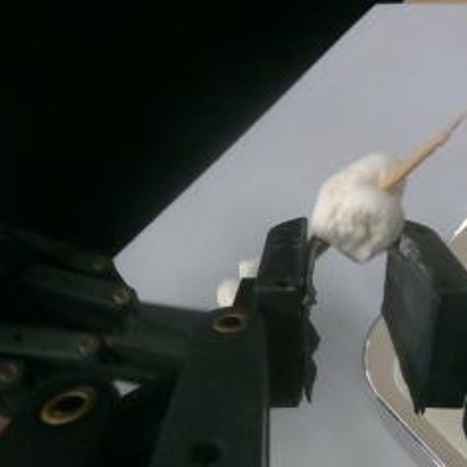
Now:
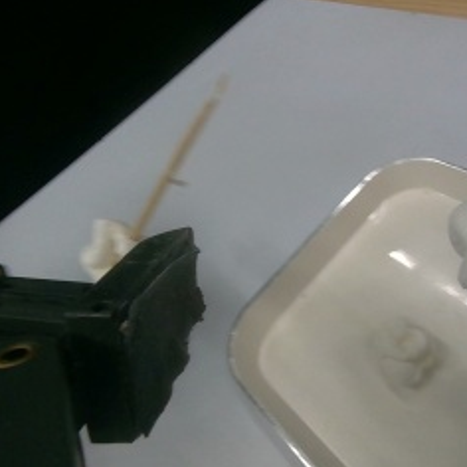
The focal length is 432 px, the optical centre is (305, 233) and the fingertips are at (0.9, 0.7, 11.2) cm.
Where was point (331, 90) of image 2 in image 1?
[448, 93]
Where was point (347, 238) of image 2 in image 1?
out of view
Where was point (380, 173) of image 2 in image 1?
out of view
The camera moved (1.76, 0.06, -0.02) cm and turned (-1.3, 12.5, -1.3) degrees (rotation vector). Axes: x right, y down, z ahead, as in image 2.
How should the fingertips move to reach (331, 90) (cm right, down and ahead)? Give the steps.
Same point in image 1: (448, 93)
Lens distortion: small
Corrected for the turn = (448, 93) rotated by (1.3, -12.5, 1.3) degrees = (353, 91)
Disparity in x = 353 − 331 = 22 px
Pixels from centre = 353 − 305 = 48 px
Depth = (focal length × move right − pixels from centre × move ahead) ÷ disparity = (432 × 1.76 − 48 × (-0.02)) ÷ 22 = (760.32 − (-0.96)) ÷ 22 = 761.28 ÷ 22 = 34.6 cm
Right of the camera = (x − centre x) × depth ÷ focal length = (331 − 305) × 34.6 ÷ 432 = 2.1 cm
Down from the camera = (y − centre y) × depth ÷ focal length = (90 − 233) × 34.6 ÷ 432 = -11.5 cm
Offset = (right, down, depth) − fingertips = (2.1, -11.5, 34.6) − (0.9, 0.7, 11.2) = (1.2, -12.2, 23.4) cm
If I closed now, would that point be between the fingertips? no
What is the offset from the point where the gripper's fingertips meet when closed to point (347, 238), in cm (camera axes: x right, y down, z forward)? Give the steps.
Same point in image 1: out of view, so can't triangulate
Estimated depth ≈ 24.0 cm
Right of the camera = (x − centre x) × depth ÷ focal length = (347 − 305) × 24.0 ÷ 432 = 2.3 cm
Down from the camera = (y − centre y) × depth ÷ focal length = (238 − 233) × 24.0 ÷ 432 = 0.3 cm
Offset = (right, down, depth) − fingertips = (2.3, 0.3, 24.0) − (0.9, 0.7, 11.2) = (1.4, -0.4, 12.8) cm
If I closed now, would that point be between the fingertips? no
